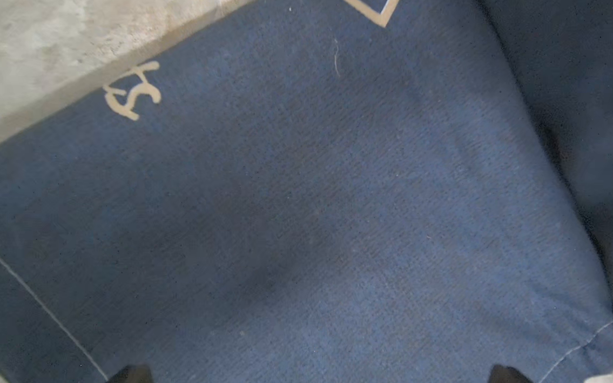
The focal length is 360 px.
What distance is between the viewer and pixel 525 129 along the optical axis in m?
0.17

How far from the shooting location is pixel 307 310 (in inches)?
6.17

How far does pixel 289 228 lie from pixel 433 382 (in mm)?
94

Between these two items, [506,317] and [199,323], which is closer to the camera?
[199,323]

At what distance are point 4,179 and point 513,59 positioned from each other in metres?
0.22

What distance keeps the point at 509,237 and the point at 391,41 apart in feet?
0.34

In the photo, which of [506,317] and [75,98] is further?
[506,317]

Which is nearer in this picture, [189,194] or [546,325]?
[189,194]

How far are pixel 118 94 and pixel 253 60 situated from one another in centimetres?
5.3

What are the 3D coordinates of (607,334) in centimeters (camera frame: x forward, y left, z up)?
(18.4, -15.6, -6.9)

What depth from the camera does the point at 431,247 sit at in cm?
16.5

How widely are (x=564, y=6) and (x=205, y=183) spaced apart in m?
0.16

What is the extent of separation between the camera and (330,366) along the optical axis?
0.521ft

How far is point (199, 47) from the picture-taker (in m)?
0.15

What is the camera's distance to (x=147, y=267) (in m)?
0.15

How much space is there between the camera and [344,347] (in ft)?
0.52

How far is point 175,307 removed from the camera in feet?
0.48

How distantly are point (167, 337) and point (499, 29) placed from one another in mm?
193

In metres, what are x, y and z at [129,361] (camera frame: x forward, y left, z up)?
(0.146, 0.067, -0.060)

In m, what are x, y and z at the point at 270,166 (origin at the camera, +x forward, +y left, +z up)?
(0.153, 0.015, 0.010)

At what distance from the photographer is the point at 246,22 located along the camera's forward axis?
150 mm
